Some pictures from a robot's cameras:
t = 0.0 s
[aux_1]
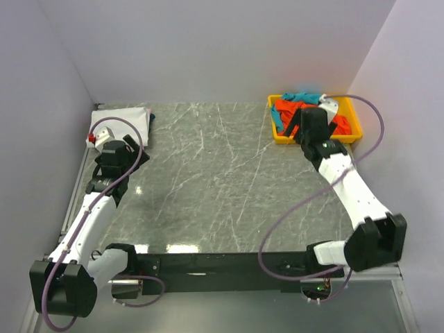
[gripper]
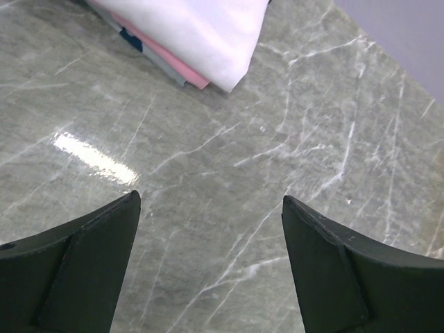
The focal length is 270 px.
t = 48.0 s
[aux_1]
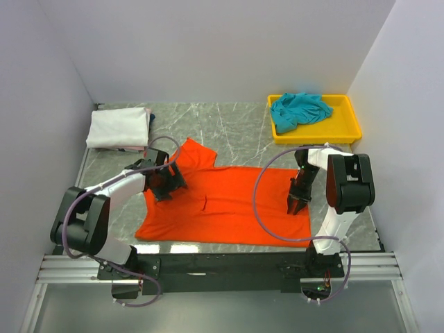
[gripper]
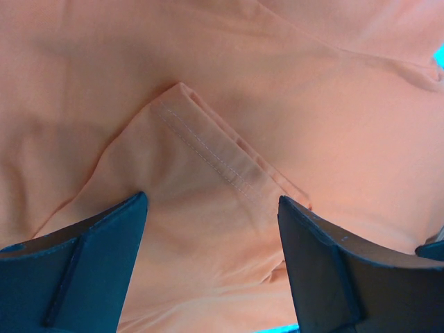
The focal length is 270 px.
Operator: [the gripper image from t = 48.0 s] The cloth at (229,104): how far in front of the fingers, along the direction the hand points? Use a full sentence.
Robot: The fingertips would draw even with the cloth at (229,104) after a forward move of 37mm.
